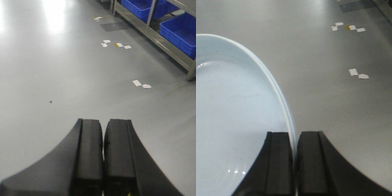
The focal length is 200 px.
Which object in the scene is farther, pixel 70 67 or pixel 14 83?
pixel 70 67

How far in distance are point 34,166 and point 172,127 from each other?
134.3 centimetres

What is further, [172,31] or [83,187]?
[172,31]

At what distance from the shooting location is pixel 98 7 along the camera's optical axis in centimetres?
252.2

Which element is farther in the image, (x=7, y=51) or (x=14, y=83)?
(x=7, y=51)

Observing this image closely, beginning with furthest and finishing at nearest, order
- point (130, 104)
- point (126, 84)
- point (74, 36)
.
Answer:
point (74, 36) → point (126, 84) → point (130, 104)

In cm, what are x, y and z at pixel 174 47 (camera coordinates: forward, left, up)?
(169.8, -64.6, 42.5)

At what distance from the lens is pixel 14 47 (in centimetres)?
179.2

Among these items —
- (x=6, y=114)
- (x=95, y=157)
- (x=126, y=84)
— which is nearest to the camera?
(x=95, y=157)

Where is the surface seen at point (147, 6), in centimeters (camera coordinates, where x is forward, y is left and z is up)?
(211.5, -52.8, 97.3)

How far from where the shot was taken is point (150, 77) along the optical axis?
164.7 cm

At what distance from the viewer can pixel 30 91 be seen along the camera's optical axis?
1441 mm

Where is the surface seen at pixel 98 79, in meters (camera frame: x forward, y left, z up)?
(1.584, -0.002, 0.147)

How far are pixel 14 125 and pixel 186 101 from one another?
3.920 feet

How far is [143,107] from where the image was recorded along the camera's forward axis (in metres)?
1.414

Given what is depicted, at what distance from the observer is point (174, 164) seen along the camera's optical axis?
113.8 centimetres

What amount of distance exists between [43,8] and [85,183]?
2646 mm

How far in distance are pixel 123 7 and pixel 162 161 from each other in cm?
167.4

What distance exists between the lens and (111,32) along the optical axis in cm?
212.3

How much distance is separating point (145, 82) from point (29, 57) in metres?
0.996

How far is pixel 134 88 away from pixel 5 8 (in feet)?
6.014

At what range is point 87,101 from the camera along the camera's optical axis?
4.643 ft

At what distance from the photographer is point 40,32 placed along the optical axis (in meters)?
2.000
